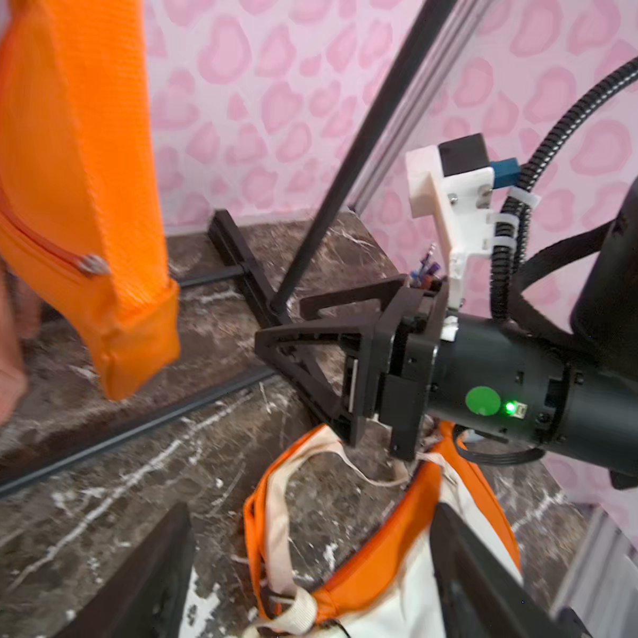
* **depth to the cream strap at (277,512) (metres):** 0.398
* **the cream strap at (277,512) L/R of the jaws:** left
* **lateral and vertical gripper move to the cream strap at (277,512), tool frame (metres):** left: 0.037, down: 0.273
